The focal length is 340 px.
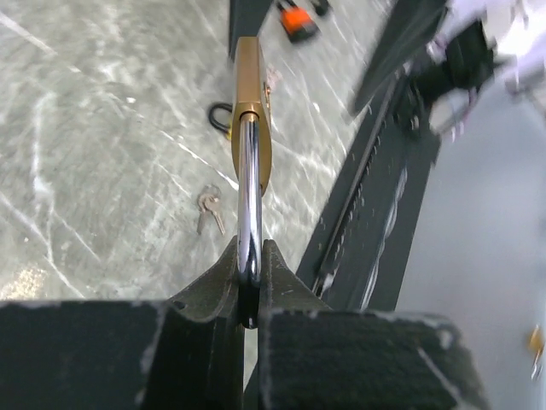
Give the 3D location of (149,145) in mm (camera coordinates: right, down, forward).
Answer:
(-126, -63, 343)

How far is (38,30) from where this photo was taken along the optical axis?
31.5cm

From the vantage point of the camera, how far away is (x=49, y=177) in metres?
0.29

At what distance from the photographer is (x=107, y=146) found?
1.057 ft

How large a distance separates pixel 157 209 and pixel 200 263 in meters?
0.07

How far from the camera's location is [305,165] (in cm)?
43.6

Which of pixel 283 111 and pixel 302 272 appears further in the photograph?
pixel 283 111

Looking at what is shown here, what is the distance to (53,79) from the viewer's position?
312 mm

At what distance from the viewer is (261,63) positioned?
14.3cm

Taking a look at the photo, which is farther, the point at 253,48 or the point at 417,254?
the point at 417,254

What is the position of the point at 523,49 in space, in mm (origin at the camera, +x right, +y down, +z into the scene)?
(338, -212, 444)

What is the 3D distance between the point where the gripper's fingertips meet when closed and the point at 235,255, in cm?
3.2

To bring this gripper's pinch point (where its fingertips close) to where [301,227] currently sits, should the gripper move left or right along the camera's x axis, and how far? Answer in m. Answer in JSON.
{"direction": "right", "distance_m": 0.042}

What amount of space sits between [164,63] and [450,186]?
0.49 metres

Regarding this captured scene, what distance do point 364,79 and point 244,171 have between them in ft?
0.37

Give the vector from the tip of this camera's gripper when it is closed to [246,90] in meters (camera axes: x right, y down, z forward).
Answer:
(-0.004, -0.063, -0.020)

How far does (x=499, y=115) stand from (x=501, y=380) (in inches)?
20.90

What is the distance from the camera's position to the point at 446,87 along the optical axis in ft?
1.76

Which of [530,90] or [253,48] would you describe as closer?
[253,48]

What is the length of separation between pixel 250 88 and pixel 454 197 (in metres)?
0.55

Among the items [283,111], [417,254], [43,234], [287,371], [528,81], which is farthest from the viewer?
[528,81]

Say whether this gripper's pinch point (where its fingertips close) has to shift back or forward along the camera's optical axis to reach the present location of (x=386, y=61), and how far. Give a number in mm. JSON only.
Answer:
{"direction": "forward", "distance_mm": 32}

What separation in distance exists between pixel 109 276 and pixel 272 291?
261mm

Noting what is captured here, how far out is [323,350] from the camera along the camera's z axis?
33 mm

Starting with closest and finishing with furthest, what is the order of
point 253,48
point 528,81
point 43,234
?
point 253,48 < point 43,234 < point 528,81

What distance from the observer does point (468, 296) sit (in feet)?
1.75

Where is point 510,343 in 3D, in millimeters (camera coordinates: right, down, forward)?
(406, 232, 561)
